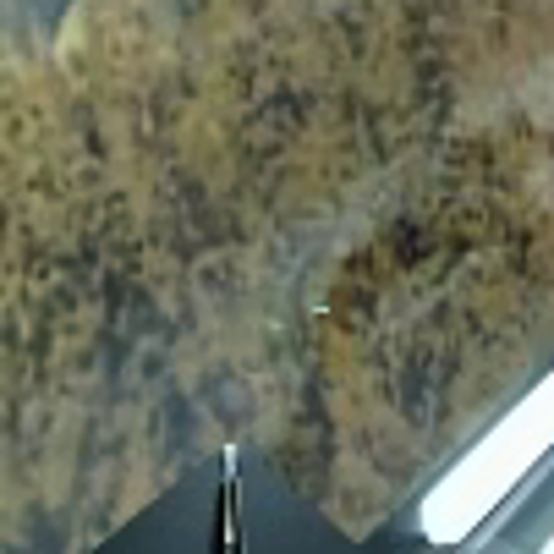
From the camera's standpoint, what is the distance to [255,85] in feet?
1.756

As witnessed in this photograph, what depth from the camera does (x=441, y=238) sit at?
0.630m

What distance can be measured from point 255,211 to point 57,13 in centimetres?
12.0

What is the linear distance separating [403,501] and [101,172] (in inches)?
9.15

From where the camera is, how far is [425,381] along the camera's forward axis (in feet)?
2.040

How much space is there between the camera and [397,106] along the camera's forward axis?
0.604m

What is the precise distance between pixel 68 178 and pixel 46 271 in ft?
0.113

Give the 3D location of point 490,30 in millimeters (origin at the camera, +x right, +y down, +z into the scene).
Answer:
(105, -122, 659)

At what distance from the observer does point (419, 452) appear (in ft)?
2.039

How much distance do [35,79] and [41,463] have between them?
13.4 cm

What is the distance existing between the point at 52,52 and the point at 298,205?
138 millimetres

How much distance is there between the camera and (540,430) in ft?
2.291

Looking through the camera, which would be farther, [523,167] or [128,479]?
[523,167]

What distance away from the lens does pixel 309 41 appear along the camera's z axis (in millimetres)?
559

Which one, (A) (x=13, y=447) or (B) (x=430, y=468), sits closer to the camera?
(A) (x=13, y=447)

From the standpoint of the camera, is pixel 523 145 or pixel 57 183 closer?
pixel 57 183

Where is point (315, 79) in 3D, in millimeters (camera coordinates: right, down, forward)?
(16, -84, 562)

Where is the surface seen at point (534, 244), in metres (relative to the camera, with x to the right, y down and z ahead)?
(0.134, -0.017, 0.691)

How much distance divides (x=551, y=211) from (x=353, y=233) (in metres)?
0.165

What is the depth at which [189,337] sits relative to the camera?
1.668ft

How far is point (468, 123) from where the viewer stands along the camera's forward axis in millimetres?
645
